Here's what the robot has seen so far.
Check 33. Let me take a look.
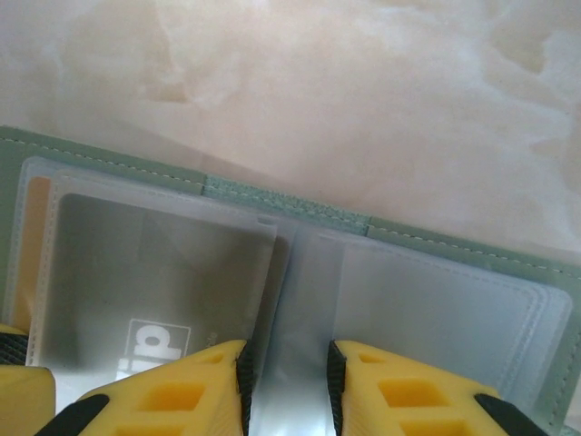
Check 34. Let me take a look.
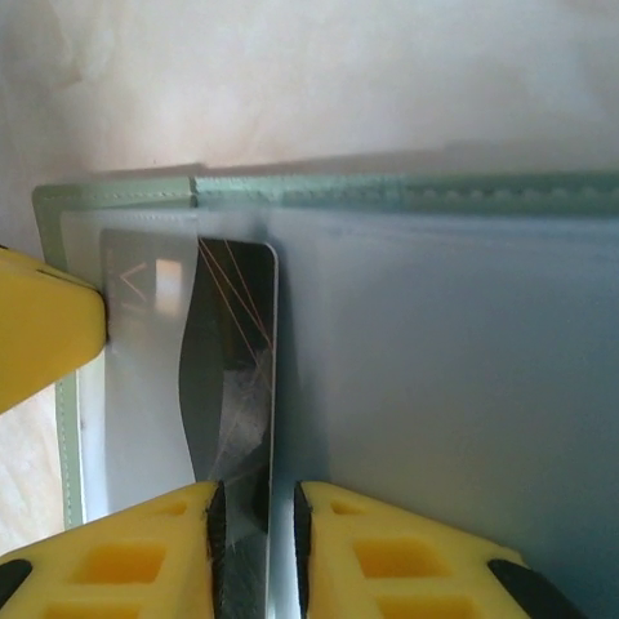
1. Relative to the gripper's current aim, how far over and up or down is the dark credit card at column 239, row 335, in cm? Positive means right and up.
-0.4, 2.6
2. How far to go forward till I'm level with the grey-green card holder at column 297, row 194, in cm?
1.6
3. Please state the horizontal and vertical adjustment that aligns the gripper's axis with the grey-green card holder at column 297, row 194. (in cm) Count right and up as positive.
0.6, 5.4
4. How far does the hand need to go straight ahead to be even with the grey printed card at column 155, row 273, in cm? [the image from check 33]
0.6
